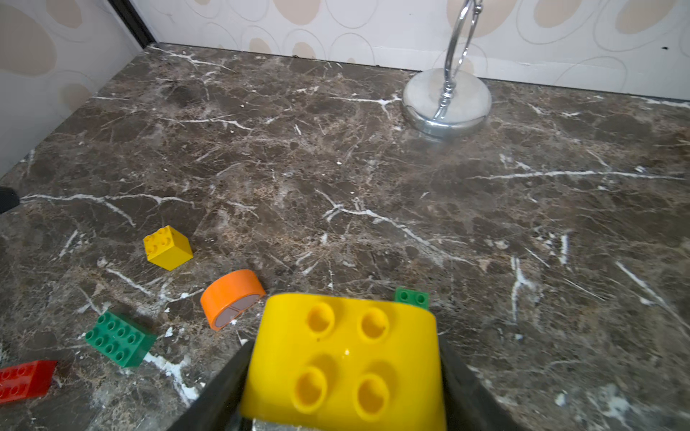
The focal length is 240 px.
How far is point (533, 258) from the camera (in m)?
0.289
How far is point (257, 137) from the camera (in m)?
0.417
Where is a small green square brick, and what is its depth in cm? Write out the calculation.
Position in the image: (118, 337)
Edges: (96, 323), (144, 355)
Size in the image = √((144 - 96)² + (355 - 323)²) = 58 px
Physical size ≈ 6.6 cm
Depth = focal length · physical size / size in the image = 240 · 6.6 / 58 = 27.3 cm
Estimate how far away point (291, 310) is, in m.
0.077
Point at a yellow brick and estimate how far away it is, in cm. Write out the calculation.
Position in the image: (166, 244)
Edges: (157, 231), (177, 266)
Size in the image = √((177 - 157)² + (266 - 231)²) = 40 px
Physical size ≈ 4.7 cm
Depth = focal length · physical size / size in the image = 240 · 4.7 / 40 = 28.2 cm
